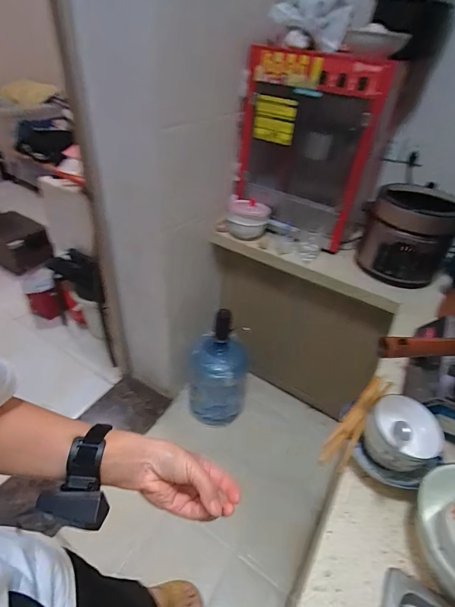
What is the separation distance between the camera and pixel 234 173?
4.229 feet

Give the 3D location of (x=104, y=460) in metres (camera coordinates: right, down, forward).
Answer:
(-0.137, 0.175, 0.372)

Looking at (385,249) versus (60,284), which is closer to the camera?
(385,249)

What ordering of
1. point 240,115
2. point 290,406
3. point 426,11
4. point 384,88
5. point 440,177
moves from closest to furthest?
point 426,11 → point 384,88 → point 240,115 → point 440,177 → point 290,406

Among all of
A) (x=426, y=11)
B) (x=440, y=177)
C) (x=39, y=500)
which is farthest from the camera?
(x=440, y=177)

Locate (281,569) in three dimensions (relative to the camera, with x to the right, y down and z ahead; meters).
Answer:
(0.187, 0.918, 1.149)

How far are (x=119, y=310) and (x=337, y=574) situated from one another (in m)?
1.397

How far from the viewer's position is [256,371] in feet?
5.721

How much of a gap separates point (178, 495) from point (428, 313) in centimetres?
96.4

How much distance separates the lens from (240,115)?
1.103 metres

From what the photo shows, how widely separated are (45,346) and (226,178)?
55.29 inches

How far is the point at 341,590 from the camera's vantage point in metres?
0.479

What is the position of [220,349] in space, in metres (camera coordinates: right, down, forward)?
(-0.028, 0.184, 1.332)

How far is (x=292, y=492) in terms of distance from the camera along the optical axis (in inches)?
52.78

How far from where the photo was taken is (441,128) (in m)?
1.154

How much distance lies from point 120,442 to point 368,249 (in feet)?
3.179

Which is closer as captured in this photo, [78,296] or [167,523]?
[167,523]

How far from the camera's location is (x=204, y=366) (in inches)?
52.76

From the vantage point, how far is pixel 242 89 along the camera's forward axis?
1.056 m

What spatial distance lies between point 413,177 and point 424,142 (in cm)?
12.8

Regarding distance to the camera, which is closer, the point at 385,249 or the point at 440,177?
the point at 385,249

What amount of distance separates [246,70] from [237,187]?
37.8 cm

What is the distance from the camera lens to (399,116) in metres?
1.142
